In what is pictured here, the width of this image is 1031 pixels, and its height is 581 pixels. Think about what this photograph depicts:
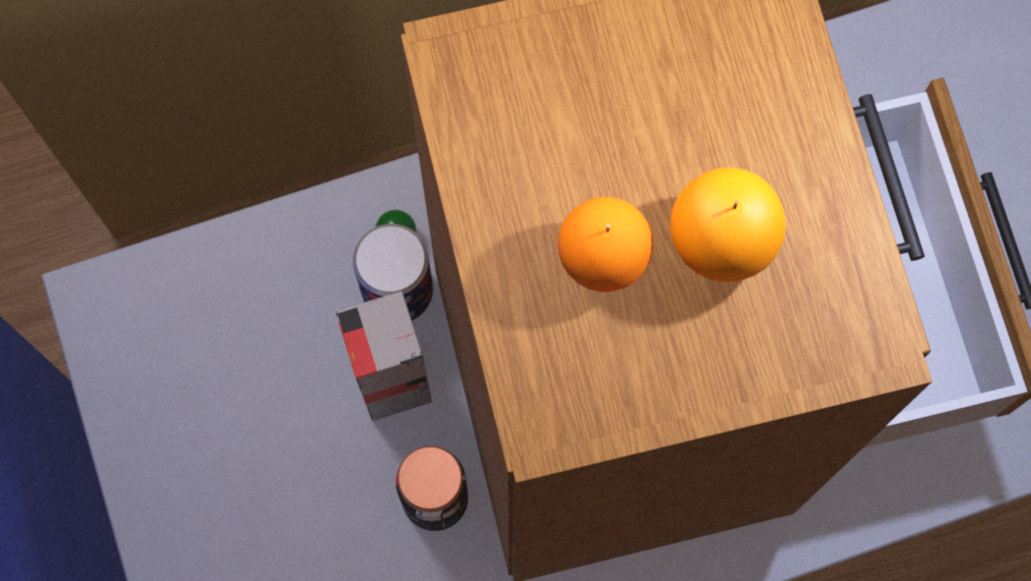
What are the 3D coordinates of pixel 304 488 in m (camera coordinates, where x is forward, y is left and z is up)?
(1.678, 0.211, -0.198)

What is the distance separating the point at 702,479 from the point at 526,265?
260 mm

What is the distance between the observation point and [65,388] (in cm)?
208.0

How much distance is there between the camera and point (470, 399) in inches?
62.03

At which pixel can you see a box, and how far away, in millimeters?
(385, 355), 1523 millimeters

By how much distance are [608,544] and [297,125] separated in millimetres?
1020

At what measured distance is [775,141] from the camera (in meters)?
1.171

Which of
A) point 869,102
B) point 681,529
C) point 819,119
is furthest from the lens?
point 681,529

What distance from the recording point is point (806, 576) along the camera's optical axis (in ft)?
7.817

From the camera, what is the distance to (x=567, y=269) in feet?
3.641

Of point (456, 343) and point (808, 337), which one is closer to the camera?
point (808, 337)

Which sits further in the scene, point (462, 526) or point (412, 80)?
point (462, 526)

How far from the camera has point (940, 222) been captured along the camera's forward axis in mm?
1547

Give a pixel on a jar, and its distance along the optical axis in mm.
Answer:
(432, 488), 1557 mm

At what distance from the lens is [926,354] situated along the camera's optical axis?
1.154m

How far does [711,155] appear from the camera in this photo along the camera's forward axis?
1.168m

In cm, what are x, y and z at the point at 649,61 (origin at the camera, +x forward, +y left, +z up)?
(118.8, -9.5, 16.2)

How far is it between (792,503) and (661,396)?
1.681 ft

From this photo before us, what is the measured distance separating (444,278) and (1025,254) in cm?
64.6
